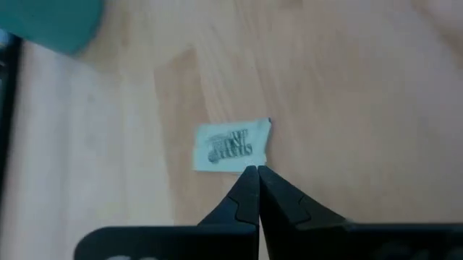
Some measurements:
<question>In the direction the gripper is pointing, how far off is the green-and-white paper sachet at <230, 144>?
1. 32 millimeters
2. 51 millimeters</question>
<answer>2</answer>
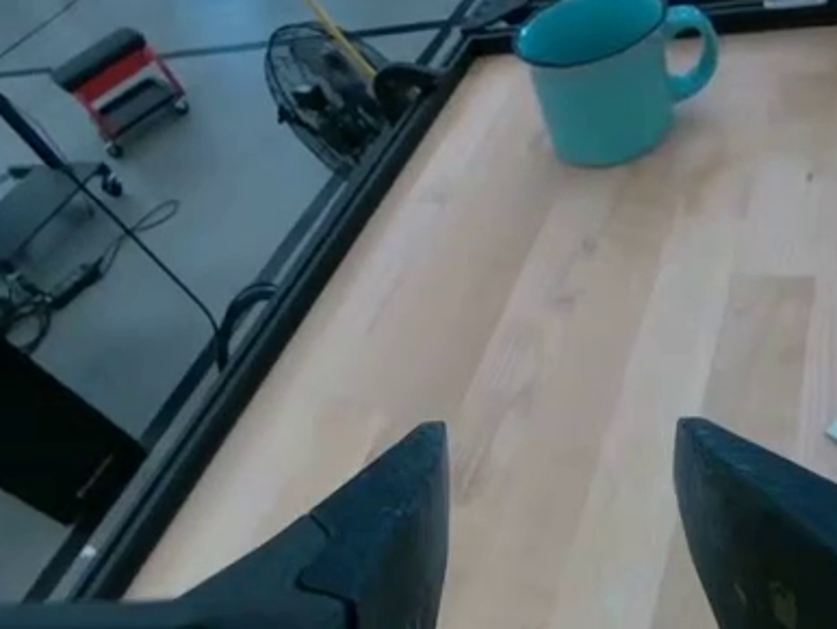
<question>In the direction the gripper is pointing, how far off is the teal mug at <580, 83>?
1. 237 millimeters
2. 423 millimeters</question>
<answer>2</answer>
